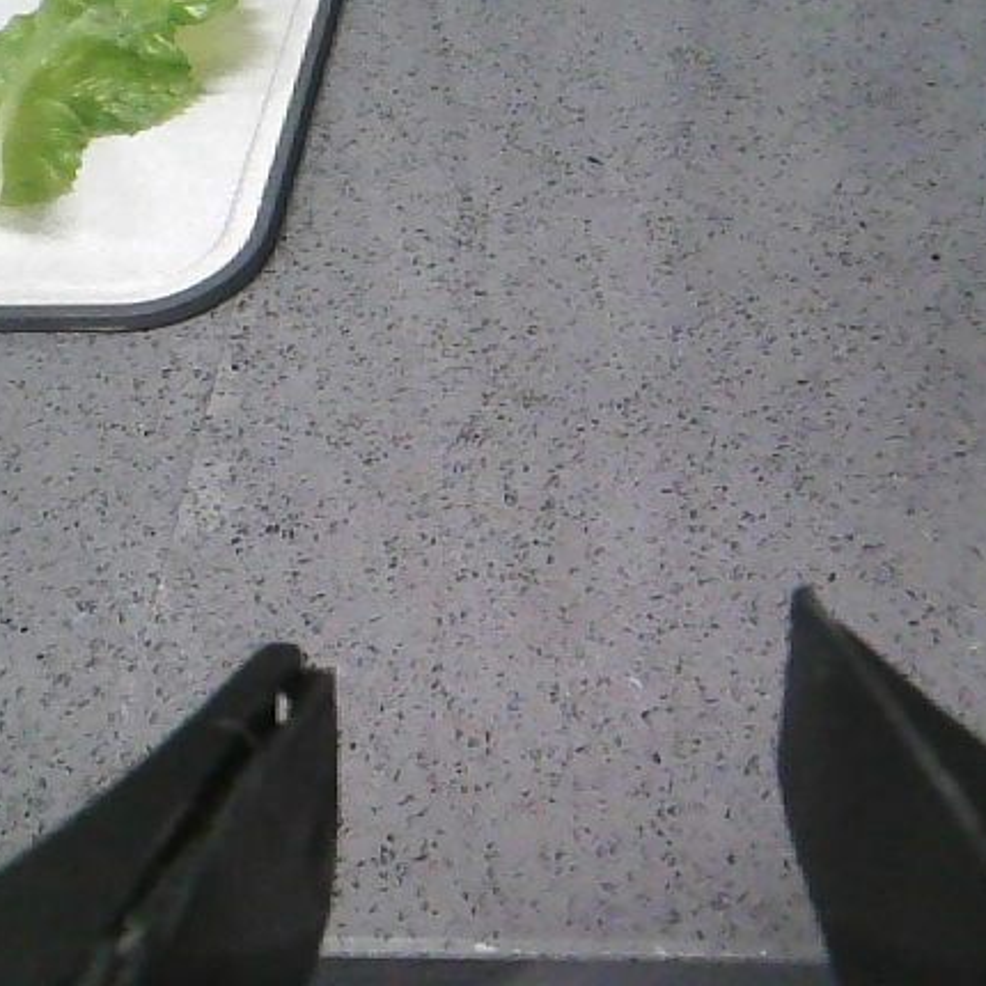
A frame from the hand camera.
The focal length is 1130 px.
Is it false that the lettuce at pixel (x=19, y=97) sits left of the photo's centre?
No.
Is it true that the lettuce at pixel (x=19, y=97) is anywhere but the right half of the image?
Yes.
